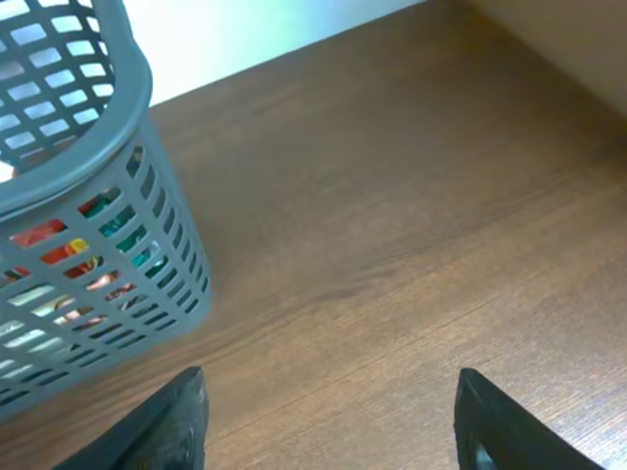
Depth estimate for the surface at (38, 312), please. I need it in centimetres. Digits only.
30.4
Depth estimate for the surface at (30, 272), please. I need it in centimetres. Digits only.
25.9
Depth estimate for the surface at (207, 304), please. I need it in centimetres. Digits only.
44.0
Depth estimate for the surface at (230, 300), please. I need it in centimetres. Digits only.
46.4
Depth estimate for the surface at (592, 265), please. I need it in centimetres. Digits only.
43.3
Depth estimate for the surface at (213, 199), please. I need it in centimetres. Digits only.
54.4
